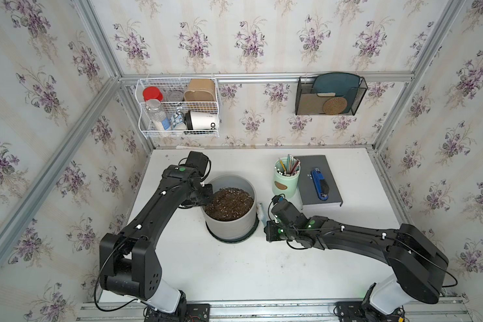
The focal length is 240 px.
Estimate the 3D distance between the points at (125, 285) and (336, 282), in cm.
67.2
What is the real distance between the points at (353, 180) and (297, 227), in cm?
55.4
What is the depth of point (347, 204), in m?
0.998
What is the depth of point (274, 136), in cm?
123.7
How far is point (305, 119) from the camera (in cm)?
116.7
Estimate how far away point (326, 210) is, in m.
0.978
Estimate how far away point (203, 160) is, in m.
0.706
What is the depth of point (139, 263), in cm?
42.3
